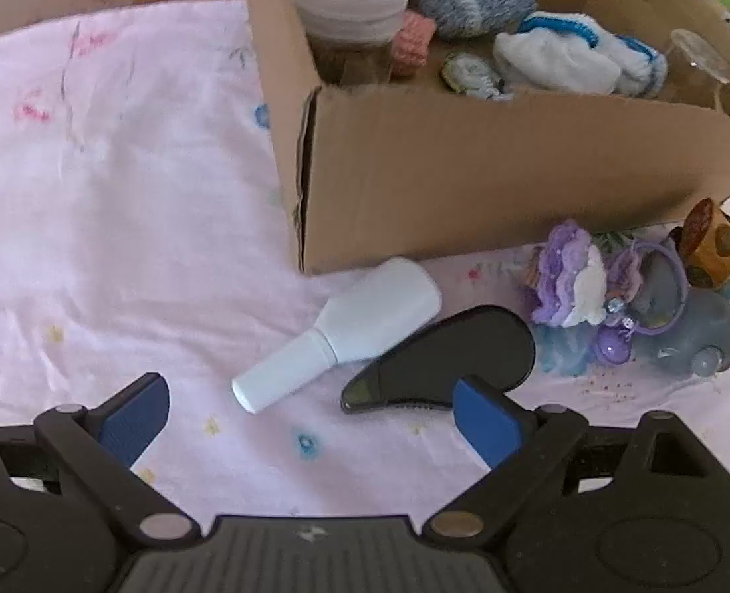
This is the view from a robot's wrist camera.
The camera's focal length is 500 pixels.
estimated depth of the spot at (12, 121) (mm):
229
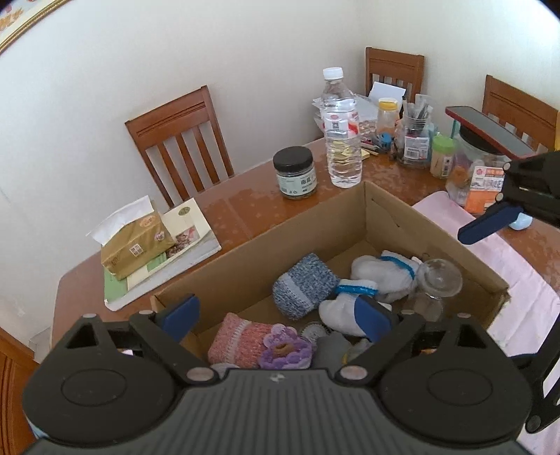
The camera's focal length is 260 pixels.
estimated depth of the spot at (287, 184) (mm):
463
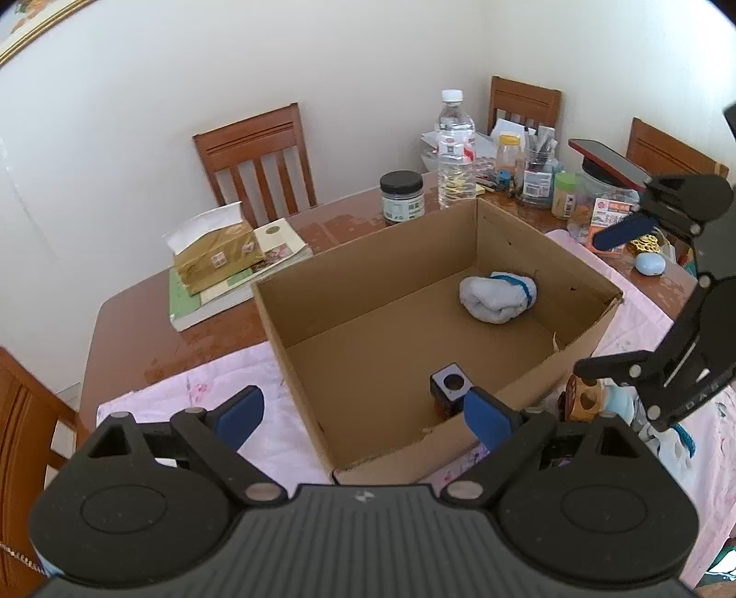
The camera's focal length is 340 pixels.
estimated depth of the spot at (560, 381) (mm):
278
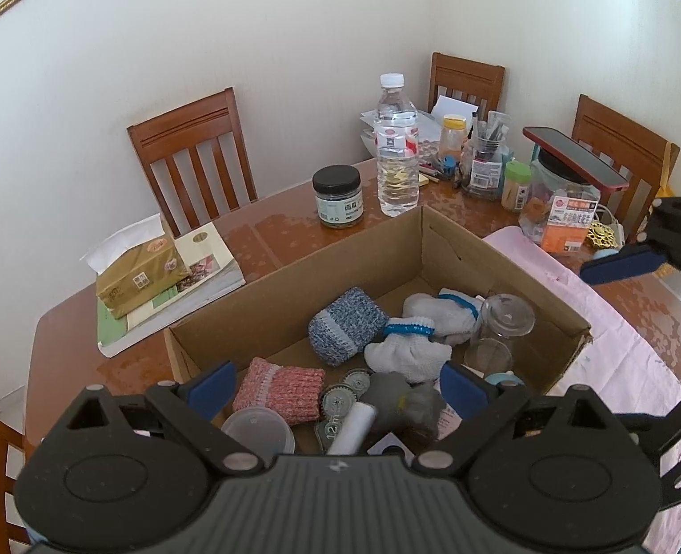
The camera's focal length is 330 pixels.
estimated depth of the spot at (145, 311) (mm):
392
